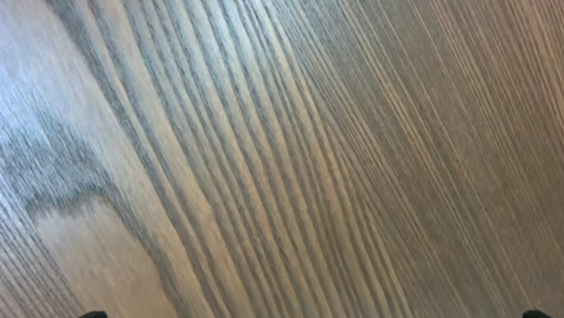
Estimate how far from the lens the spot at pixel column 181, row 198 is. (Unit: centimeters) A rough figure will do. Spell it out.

Twenty-one centimetres

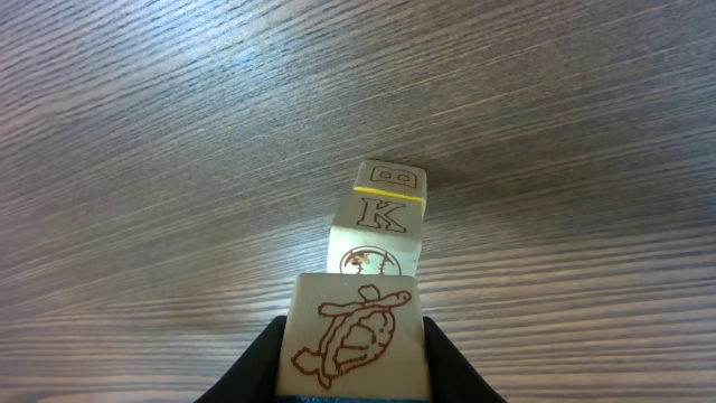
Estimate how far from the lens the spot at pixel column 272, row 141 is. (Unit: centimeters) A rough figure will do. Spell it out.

Seventeen centimetres

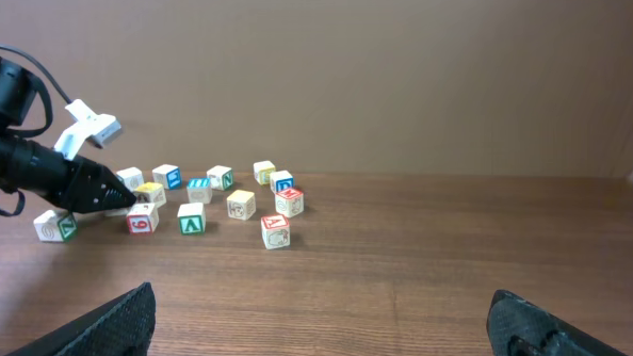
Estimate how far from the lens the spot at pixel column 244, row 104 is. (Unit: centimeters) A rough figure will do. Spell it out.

Sixty centimetres

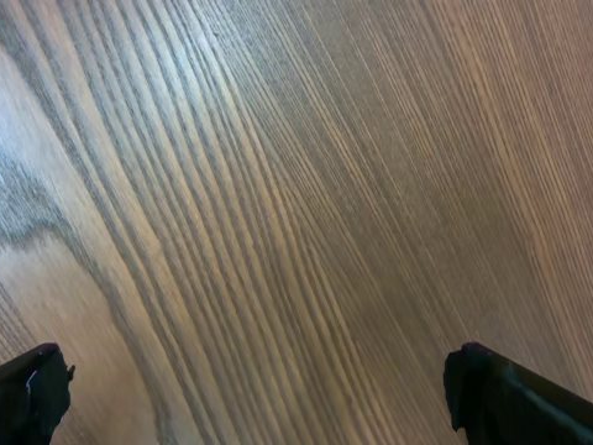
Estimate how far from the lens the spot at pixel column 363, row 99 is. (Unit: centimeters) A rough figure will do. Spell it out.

Twenty-two centimetres

